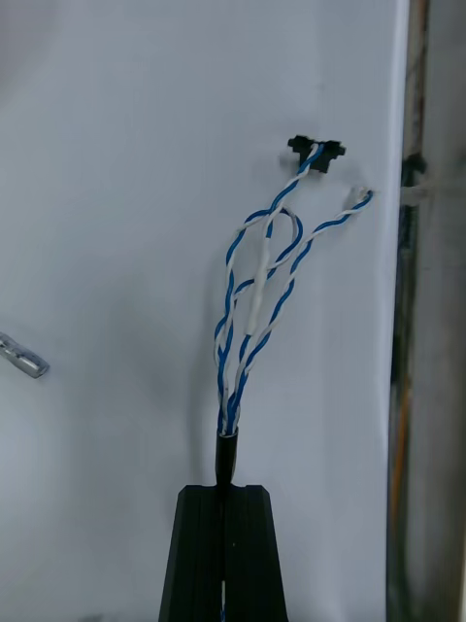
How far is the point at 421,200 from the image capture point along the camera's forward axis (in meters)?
0.117

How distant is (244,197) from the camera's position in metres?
0.111

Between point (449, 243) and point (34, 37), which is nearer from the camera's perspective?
point (34, 37)

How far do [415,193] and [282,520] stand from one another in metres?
0.120

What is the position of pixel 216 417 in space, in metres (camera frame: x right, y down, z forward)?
(-0.003, 0.035, 0.126)

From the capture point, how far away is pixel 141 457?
0.417 feet

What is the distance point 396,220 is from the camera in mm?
118

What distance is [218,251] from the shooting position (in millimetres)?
114

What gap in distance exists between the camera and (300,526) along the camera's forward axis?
5.48 inches

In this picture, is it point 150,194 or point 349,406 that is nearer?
point 150,194

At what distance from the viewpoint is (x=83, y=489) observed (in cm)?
12.8

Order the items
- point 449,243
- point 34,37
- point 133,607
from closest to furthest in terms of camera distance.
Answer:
point 34,37
point 449,243
point 133,607

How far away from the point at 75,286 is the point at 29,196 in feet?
0.090

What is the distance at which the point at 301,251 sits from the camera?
11.7 cm

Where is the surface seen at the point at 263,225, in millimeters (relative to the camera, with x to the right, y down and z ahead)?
(12, -25, 114)

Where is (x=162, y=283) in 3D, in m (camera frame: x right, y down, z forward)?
(-0.019, -0.008, 0.115)

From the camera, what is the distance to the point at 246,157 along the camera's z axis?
0.358ft

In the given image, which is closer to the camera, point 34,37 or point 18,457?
point 34,37

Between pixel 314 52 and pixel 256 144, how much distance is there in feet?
0.094

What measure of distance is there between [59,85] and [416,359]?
0.442ft

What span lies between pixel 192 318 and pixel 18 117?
0.238ft

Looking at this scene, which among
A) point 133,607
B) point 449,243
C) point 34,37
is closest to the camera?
point 34,37

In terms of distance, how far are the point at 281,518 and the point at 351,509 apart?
0.027m
